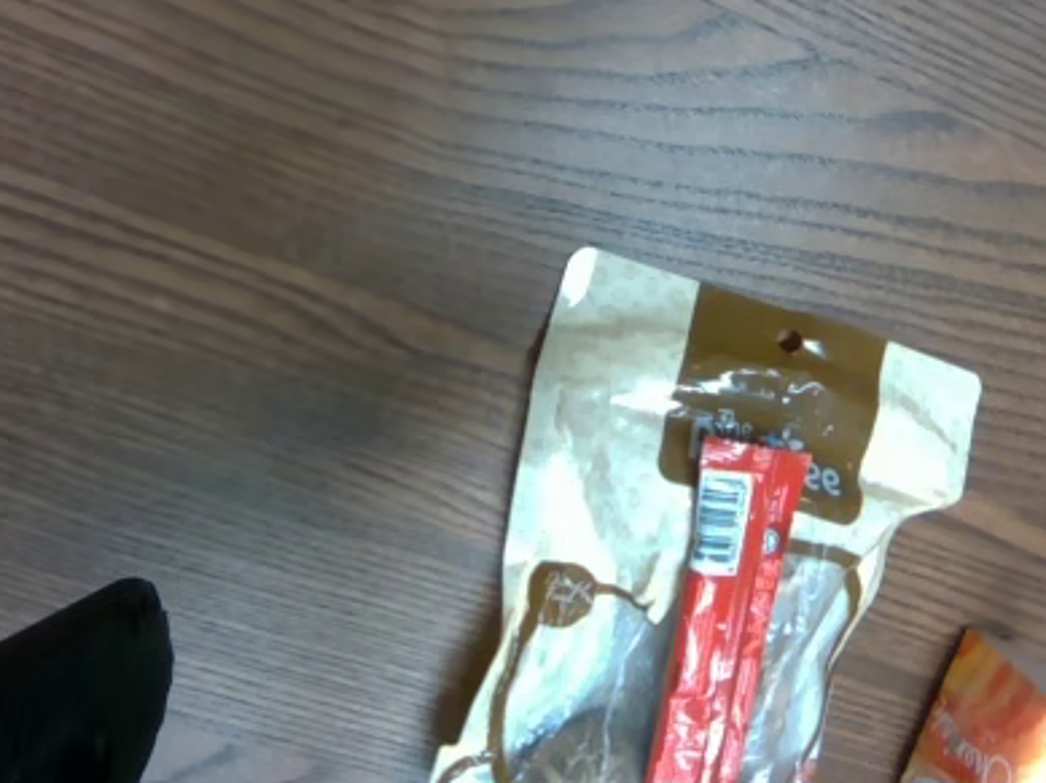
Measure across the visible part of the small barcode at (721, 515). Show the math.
Actual size ≈ 3.3 cm
Edges: (715, 575), (726, 471)
Size in the image = √((726 − 715)² + (575 − 471)²) = 105 px
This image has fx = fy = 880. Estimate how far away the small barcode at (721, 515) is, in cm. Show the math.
Depth = focal length × actual size / size in the image = 880 × 3.3 / 105 = 27.7 cm
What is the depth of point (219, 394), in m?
0.27
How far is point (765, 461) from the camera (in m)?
0.26
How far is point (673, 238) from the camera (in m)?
0.28
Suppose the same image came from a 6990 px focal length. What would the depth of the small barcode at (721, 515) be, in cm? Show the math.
Depth = focal length × actual size / size in the image = 6990 × 3.3 / 105 = 219.7 cm
